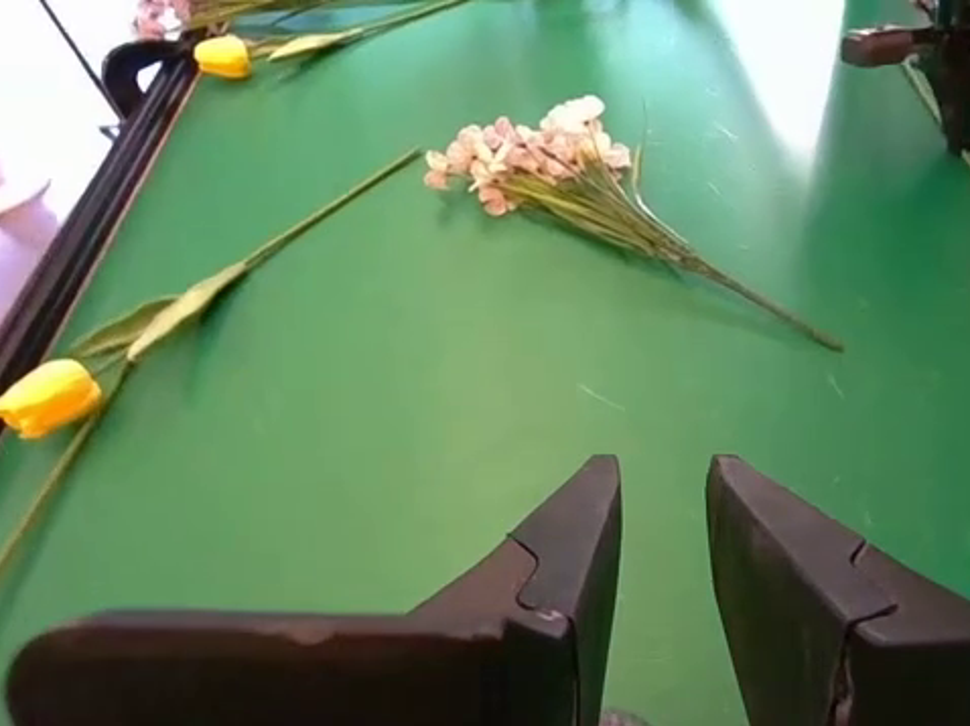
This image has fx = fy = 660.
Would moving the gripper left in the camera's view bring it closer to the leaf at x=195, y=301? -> yes
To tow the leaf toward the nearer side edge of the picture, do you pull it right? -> no
